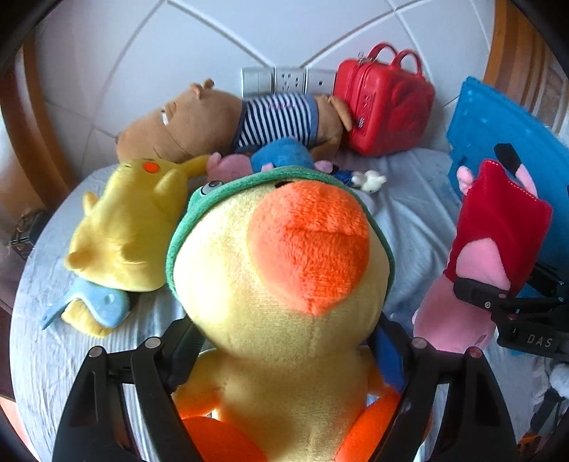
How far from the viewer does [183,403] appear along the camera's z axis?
0.063m

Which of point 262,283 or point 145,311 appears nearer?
point 262,283

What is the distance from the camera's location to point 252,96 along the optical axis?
479mm

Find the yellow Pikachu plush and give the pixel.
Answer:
(132,227)

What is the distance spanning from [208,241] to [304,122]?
0.373 meters

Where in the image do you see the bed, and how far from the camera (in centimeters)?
(409,220), 36.0 centimeters

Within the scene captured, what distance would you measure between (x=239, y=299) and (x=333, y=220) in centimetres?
4.2

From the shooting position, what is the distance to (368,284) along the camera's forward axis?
8.0cm

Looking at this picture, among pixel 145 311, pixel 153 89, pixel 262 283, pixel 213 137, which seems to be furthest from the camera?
pixel 153 89

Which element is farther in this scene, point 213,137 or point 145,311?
point 213,137

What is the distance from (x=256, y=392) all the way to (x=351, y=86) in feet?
1.634

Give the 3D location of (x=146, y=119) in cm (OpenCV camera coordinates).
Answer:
(-26.8, -23.4, 31.4)

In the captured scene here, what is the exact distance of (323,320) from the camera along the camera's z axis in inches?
2.88

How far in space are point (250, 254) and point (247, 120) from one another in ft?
1.214

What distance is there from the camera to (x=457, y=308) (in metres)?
0.130

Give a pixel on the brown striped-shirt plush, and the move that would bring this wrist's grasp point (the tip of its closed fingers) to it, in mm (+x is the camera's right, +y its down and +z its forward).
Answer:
[221,121], offset (-112, -246, 204)

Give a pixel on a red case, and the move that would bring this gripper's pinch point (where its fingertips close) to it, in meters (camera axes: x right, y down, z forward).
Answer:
(388, 103), offset (0.207, -0.309, 0.207)

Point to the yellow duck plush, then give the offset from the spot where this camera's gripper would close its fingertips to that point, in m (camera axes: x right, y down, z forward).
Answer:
[277, 284], offset (-0.002, -0.020, -0.060)

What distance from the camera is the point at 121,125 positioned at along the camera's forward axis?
1.437ft

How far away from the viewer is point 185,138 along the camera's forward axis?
0.328 m

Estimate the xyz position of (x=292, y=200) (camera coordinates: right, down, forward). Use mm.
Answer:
(3, -14, 74)

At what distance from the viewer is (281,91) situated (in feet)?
1.578
